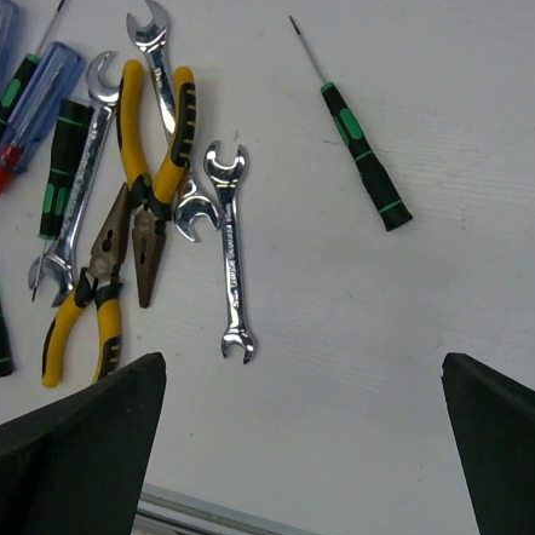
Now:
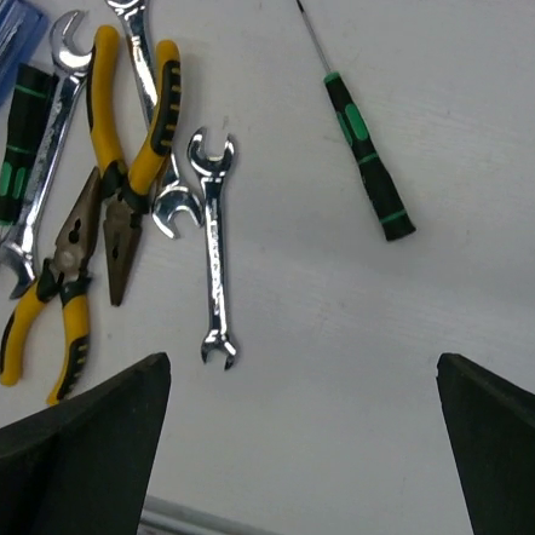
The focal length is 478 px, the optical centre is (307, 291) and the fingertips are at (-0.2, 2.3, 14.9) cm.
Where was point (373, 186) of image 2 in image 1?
[370, 180]
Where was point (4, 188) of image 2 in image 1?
[47, 206]
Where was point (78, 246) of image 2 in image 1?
[110, 253]
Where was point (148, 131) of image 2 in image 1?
[168, 146]
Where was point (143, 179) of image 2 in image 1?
[165, 189]
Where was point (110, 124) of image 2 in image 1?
[137, 143]
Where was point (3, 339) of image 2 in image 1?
[45, 344]
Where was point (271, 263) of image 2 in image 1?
[282, 260]
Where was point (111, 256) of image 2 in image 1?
[139, 261]
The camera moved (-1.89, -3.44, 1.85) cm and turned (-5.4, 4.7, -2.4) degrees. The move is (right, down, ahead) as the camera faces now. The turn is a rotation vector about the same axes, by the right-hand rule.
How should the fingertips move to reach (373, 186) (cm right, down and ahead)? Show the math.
In image 1: (370, 180)
Lens distortion: small
Corrected for the turn = (370, 180) rotated by (5.4, -4.7, 2.4) degrees = (337, 134)
Shift in y = 134 - 186 = -52 px
Pixels from centre = 134 - 291 = -157 px
Depth = (focal length · move down - pixels from centre · move ahead) / shift = (478 · (-3.44) - (-157) · 1.85) / (-52) = (-1644.32 - (-290.45)) / (-52) = -1353.87 / (-52) = 26.0 cm
Right of the camera = (x - centre x) · depth / focal length = (373 - 307) · 26.0 / 478 = 3.6 cm
Down from the camera = (y - centre y) · depth / focal length = (186 - 291) · 26.0 / 478 = -5.7 cm
Offset = (right, down, depth) - fingertips = (3.6, -5.7, 26.0) - (-0.2, 2.3, 14.9) = (3.8, -8.0, 11.1) cm
Would the fingertips close on that exact spot? no
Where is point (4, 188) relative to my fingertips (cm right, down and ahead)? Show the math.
In image 1: (47, 206)
Lens distortion: small
Corrected for the turn = (47, 206) rotated by (5.4, -4.7, 2.4) degrees = (-8, 140)
Shift in y = 140 - 188 = -48 px
Pixels from centre = 140 - 291 = -151 px
Depth = (focal length · move down - pixels from centre · move ahead) / shift = (478 · (-3.44) - (-151) · 1.85) / (-48) = (-1644.32 - (-279.35)) / (-48) = -1364.97 / (-48) = 28.4 cm
Right of the camera ≈ -18.3 cm
Down from the camera ≈ -6.2 cm
Offset = (right, down, depth) - fingertips = (-18.3, -6.2, 28.4) - (-0.2, 2.3, 14.9) = (-18.1, -8.5, 13.5) cm
Would the fingertips close on that exact spot? no
